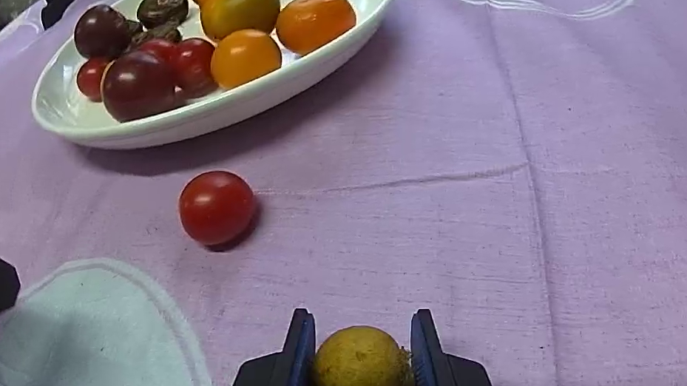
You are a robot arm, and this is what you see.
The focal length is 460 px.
the red cherry tomato @ (219, 206) distance from lens: 17.0 centimetres
width across the red cherry tomato @ (219, 206): 3.1 centimetres
